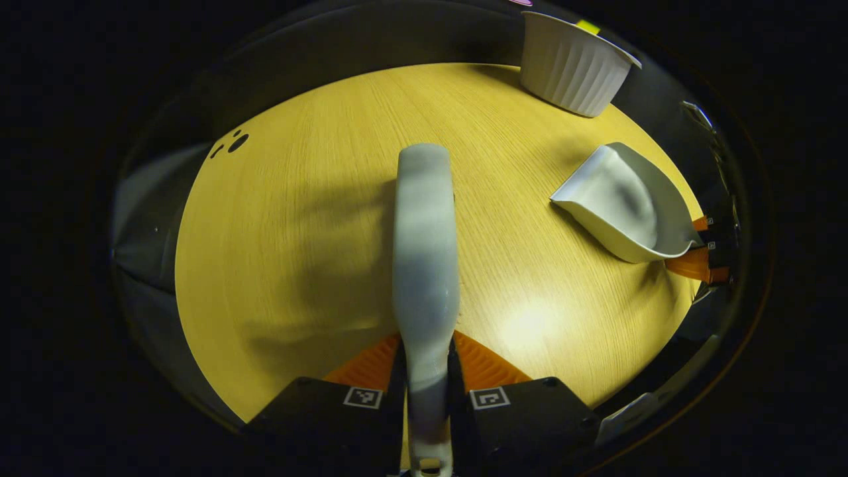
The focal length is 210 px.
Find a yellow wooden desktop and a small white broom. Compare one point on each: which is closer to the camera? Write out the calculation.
Yellow wooden desktop: at (298, 252), depth ≈ 16.1 cm
Small white broom: at (424, 252), depth ≈ 11.4 cm
Comparison: 11.4 < 16.1
Closer to the camera: small white broom
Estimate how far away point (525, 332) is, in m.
0.13
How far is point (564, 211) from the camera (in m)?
0.16
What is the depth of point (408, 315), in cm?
10.7
